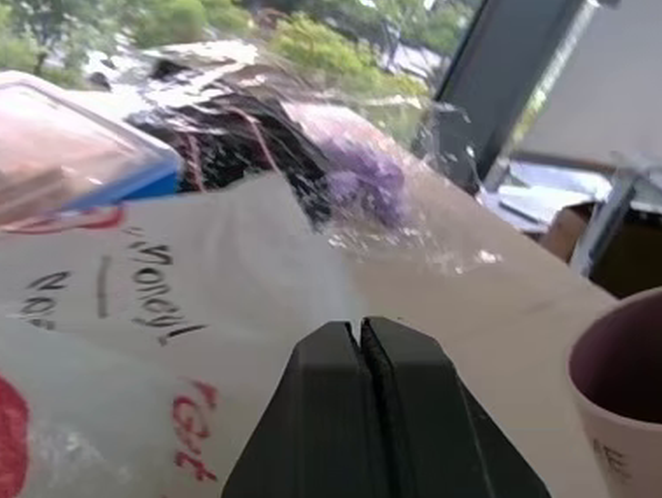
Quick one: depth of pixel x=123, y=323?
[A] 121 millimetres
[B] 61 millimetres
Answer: A
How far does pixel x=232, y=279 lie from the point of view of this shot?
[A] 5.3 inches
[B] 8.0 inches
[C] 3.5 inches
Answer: A
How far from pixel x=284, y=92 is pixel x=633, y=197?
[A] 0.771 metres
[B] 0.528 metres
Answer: A
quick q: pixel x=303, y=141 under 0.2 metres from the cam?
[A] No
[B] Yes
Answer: A
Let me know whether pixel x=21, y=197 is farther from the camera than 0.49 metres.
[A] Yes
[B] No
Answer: B
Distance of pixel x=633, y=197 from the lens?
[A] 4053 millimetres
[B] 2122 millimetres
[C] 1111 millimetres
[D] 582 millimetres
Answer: C
